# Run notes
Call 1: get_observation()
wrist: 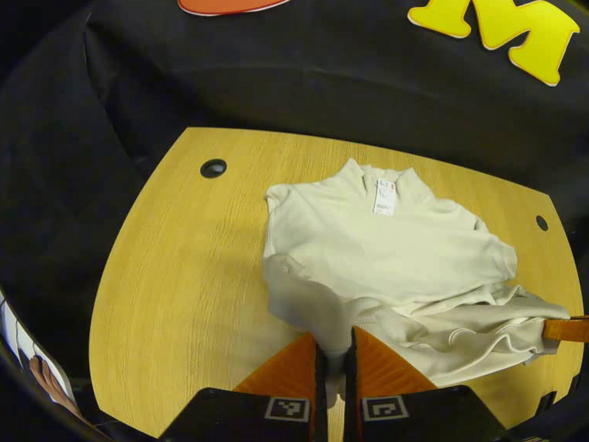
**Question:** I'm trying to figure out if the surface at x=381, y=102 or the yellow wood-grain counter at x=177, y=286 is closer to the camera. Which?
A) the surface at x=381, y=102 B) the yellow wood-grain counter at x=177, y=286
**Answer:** B

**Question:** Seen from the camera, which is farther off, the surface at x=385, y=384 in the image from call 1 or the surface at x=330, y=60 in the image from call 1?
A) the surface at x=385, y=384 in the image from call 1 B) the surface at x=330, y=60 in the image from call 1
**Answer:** B

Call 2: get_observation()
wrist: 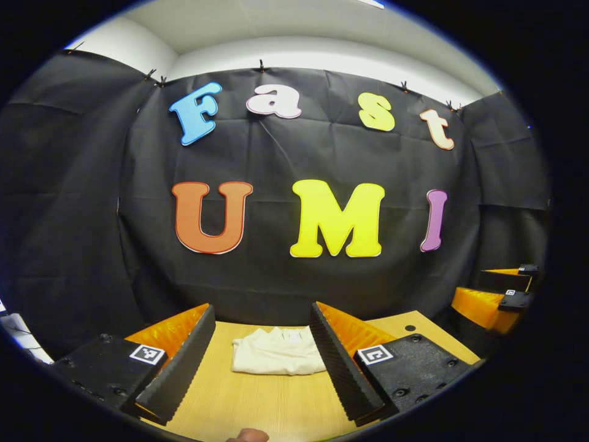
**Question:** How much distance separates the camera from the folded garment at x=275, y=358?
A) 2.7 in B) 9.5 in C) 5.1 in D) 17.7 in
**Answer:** D

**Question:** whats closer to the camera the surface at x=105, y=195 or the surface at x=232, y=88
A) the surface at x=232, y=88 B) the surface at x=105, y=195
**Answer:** B

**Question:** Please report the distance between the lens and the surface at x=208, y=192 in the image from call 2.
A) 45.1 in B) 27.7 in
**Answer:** B

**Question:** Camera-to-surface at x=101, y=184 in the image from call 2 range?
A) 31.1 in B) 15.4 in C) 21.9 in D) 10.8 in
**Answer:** C

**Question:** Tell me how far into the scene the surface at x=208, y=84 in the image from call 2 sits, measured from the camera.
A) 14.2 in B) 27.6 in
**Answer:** B

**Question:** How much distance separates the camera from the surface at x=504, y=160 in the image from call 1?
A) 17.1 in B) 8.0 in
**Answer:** A

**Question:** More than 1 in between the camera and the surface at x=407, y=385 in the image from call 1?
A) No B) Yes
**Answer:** B

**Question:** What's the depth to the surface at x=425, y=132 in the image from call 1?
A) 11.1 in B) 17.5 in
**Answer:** B

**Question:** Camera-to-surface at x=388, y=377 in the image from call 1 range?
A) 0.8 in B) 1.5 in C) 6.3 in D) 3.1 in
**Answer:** D

